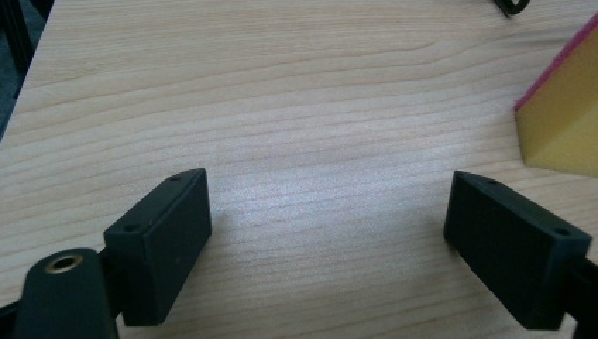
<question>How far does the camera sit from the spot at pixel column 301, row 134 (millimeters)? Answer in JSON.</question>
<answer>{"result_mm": 121}</answer>
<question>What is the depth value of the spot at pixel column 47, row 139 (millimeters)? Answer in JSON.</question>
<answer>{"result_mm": 118}</answer>
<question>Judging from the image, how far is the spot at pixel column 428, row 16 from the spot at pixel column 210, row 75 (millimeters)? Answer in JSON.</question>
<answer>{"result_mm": 114}</answer>
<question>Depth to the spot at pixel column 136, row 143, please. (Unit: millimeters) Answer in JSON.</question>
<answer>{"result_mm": 118}</answer>
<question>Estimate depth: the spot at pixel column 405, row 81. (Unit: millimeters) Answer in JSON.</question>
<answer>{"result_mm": 135}</answer>
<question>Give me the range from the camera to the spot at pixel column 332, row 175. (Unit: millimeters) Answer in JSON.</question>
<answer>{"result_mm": 112}</answer>
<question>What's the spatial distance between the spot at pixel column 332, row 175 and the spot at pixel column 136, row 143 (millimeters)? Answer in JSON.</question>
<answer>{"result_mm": 76}</answer>
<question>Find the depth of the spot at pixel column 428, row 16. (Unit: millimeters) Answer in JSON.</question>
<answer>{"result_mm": 157}</answer>
